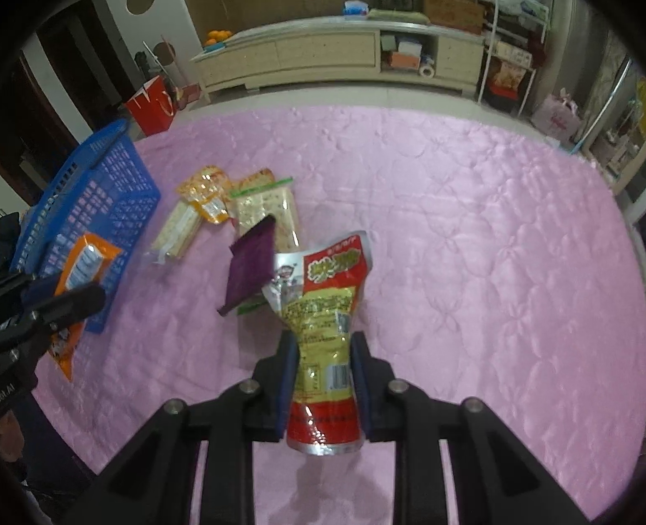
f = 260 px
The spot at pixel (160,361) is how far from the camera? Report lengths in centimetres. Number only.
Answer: 19.3
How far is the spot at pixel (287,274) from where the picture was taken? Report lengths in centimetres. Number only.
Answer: 15.9
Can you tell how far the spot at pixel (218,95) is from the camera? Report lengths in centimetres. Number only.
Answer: 137.8
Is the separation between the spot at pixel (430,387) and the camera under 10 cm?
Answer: No.
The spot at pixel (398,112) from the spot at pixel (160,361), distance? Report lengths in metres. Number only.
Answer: 0.430
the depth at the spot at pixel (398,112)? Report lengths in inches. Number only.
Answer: 12.5
